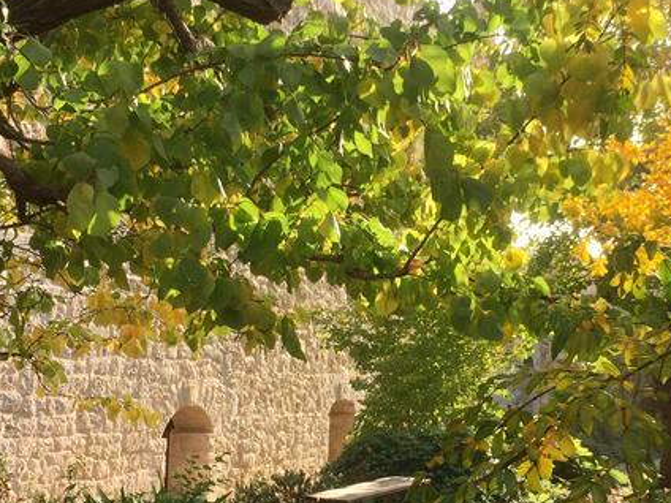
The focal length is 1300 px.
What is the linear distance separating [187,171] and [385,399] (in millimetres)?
11193

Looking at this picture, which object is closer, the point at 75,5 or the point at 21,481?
the point at 75,5

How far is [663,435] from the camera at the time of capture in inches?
108

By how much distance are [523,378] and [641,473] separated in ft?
1.02

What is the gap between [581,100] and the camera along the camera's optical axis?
262 cm

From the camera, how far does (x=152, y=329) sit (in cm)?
739

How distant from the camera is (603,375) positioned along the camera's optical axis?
262 centimetres

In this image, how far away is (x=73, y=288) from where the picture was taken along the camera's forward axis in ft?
16.0

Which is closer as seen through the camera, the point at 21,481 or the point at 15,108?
the point at 15,108

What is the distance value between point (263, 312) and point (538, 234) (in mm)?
10521

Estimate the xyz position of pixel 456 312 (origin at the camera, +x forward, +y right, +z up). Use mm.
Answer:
(4206, 396, -199)

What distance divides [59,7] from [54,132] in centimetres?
65

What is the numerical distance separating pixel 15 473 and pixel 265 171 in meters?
6.62

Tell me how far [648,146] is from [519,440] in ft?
15.3

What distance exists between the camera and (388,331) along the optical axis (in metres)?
14.7

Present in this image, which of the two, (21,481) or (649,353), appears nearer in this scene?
(649,353)

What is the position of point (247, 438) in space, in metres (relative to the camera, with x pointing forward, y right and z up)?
(13.88, -0.93, -2.00)

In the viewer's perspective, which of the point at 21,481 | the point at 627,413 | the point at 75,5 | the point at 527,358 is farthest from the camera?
the point at 21,481

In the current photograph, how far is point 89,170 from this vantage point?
3045 mm

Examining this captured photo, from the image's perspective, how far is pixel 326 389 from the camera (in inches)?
623

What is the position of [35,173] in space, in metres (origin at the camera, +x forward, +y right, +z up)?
(4.57, -1.03, 0.27)

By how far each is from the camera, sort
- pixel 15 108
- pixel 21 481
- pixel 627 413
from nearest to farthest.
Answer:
pixel 627 413, pixel 15 108, pixel 21 481

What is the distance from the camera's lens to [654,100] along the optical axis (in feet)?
9.92
